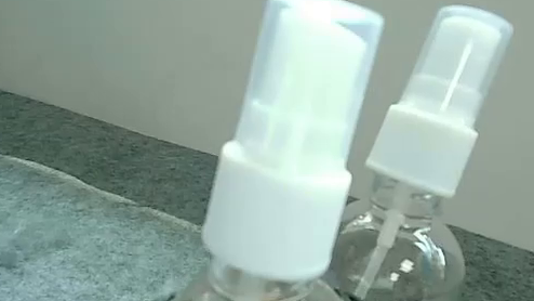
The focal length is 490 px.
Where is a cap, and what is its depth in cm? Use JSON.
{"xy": [425, 141], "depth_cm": 10.6}
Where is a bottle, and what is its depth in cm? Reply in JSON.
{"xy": [397, 260], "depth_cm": 12.1}
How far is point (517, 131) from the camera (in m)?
0.286
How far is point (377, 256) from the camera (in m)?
0.122
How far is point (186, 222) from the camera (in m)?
0.300
